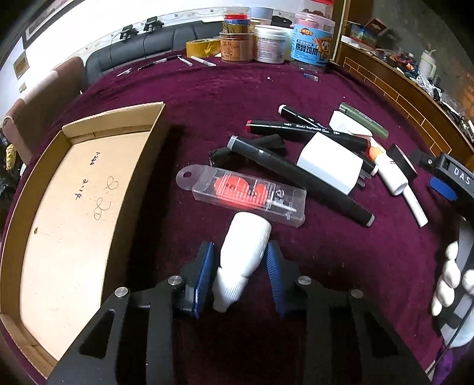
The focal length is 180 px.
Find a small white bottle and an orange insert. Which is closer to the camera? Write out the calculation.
Small white bottle: pixel (241, 261), depth ≈ 9.9 cm
Orange insert: pixel (245, 192), depth ≈ 13.4 cm
Comparison: 9.9 < 13.4
Answer: small white bottle
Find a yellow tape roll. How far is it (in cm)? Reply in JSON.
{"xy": [201, 47], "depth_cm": 35.8}
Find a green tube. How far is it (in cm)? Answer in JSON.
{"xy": [364, 118], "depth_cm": 17.8}
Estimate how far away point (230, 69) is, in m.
0.31
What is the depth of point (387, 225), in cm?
13.4
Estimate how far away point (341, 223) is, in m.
0.14
